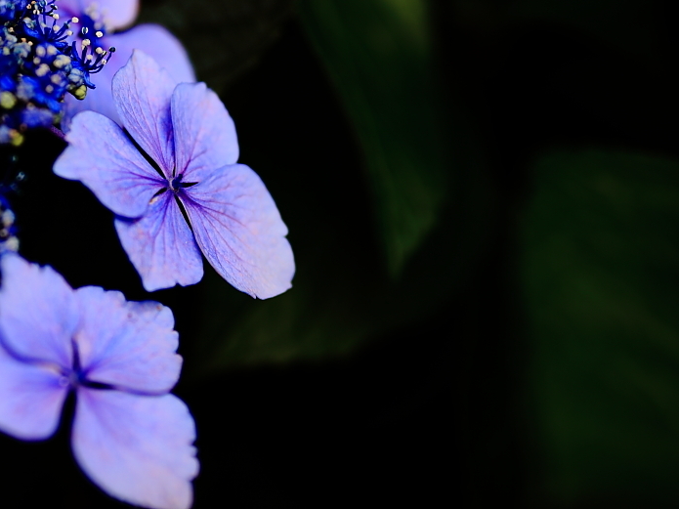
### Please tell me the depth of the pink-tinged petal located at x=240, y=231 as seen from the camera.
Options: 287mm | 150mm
150mm

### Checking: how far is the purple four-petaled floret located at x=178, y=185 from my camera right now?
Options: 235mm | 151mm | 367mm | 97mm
151mm

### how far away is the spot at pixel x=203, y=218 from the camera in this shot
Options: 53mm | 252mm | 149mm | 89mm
149mm

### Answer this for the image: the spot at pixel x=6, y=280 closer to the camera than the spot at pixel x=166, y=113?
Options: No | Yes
Yes

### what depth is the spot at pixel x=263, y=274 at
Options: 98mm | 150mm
150mm

